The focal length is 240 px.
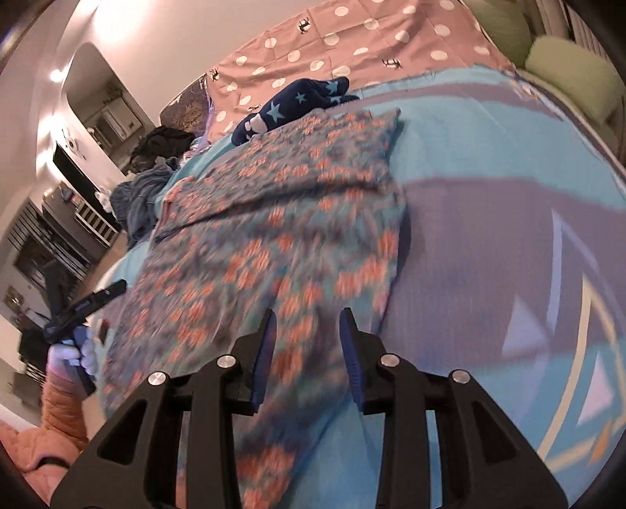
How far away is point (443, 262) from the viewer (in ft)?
0.48

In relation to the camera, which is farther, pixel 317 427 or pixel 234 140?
pixel 234 140

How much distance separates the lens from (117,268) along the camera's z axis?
808 millimetres

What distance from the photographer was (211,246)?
25.5 cm

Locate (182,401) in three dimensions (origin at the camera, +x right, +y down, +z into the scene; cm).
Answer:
(-4.2, 4.8, 6.1)

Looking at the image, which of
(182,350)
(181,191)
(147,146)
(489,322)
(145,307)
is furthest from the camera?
(147,146)

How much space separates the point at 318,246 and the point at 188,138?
1366mm

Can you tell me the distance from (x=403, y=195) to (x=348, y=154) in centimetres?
10.5

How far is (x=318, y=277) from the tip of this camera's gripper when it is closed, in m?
0.05

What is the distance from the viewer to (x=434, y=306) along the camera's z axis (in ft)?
0.43

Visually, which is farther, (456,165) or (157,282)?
(157,282)

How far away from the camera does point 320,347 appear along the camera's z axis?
13.8cm

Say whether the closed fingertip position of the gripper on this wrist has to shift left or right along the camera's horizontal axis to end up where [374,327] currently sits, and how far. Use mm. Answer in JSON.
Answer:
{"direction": "right", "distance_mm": 38}

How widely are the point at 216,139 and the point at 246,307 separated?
1.13m

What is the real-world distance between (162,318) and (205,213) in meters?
0.18

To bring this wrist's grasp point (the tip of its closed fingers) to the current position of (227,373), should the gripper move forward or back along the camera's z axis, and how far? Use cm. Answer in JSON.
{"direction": "back", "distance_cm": 5.9}

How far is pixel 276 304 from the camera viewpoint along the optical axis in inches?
6.83

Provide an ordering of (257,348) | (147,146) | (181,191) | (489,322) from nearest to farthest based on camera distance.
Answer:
(257,348), (489,322), (181,191), (147,146)

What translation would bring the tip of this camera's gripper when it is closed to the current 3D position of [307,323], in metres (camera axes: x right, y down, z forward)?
(-0.003, 0.007, 0.021)

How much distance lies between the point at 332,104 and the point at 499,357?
0.58 meters

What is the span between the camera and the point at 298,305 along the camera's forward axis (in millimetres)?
164

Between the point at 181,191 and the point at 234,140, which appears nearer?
the point at 181,191

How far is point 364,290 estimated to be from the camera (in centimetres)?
15.5

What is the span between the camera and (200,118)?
1.19 meters

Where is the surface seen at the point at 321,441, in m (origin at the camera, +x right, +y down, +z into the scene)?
(0.006, 0.106, 0.108)

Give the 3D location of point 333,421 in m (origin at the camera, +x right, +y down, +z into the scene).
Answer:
(0.013, 0.094, 0.113)

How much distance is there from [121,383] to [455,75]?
96.8 cm
